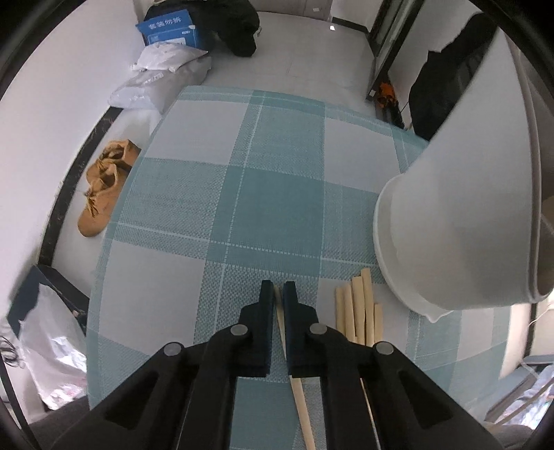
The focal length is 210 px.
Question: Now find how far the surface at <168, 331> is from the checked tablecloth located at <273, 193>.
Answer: 115 millimeters

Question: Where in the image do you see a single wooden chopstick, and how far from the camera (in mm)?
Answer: <300, 397>, 106 millimeters

